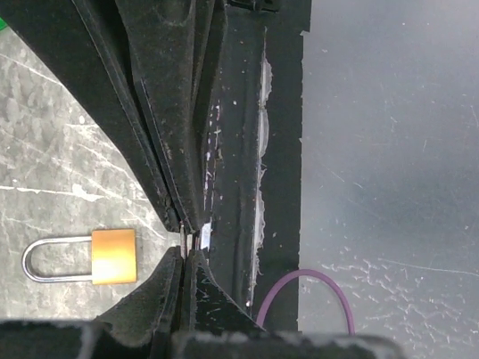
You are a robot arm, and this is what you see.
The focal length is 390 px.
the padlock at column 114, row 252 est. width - 1.8 inches.
